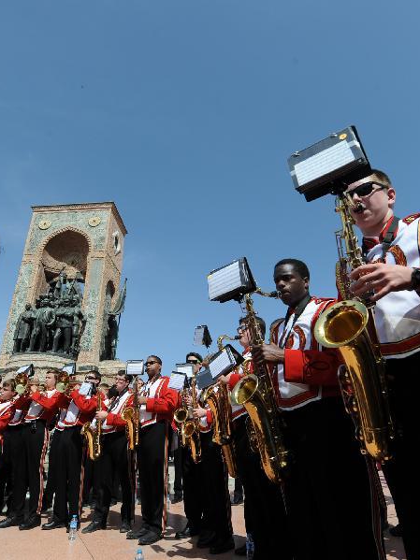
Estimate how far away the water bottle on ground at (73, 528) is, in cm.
595.7
